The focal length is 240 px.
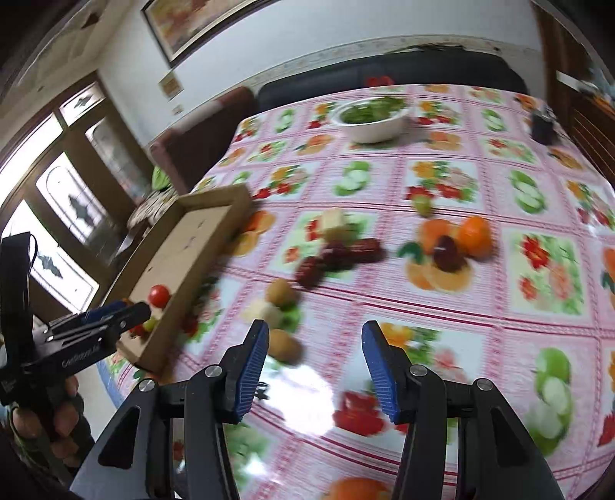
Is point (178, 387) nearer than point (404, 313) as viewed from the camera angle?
Yes

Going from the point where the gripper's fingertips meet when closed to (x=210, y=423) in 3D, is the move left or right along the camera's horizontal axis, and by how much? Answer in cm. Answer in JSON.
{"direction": "left", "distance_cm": 3.1}

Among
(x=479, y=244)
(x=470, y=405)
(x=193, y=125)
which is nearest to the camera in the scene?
(x=470, y=405)

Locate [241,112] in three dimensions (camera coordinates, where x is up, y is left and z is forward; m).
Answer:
(1.178, 0.558, 1.496)

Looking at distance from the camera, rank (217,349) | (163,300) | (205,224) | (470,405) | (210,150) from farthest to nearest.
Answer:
(210,150) → (205,224) → (163,300) → (217,349) → (470,405)

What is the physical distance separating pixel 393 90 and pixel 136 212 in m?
2.804

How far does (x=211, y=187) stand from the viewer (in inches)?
18.93

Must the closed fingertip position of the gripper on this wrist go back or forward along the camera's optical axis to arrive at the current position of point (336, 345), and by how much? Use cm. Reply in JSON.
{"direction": "forward", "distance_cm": 5.2}

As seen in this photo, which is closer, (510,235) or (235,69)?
(510,235)

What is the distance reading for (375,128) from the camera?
12.59 inches

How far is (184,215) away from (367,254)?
396mm

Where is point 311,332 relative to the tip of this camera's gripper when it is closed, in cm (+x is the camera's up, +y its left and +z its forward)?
(-2.1, 0.3, 6.7)

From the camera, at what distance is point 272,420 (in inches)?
6.03

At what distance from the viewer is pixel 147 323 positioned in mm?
240

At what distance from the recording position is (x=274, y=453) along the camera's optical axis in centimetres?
13.3

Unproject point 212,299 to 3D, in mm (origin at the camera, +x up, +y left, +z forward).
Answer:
(-41, 120, 260)

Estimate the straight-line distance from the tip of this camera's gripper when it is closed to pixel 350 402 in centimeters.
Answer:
6.9

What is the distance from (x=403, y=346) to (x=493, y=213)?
181mm

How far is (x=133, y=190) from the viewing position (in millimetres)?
2437

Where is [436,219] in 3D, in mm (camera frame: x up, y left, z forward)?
(49, -131, 226)

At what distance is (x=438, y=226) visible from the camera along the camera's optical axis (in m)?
0.220

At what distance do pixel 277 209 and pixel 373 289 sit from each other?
0.194 meters

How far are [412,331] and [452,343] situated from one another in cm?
3.4

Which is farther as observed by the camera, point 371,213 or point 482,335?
point 371,213

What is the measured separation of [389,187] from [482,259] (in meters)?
0.151

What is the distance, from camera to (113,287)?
30.3 centimetres

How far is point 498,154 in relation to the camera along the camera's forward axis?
0.252 meters
